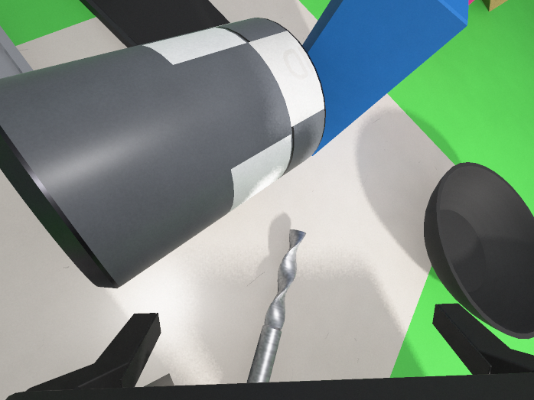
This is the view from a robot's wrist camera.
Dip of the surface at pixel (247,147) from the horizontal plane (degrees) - 41 degrees
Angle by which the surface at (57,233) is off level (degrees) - 53 degrees
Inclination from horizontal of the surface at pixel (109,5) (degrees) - 0 degrees
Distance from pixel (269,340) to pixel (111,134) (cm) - 11.3 centimetres
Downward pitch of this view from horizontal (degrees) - 61 degrees
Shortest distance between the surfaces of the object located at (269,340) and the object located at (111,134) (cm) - 3.4 centimetres
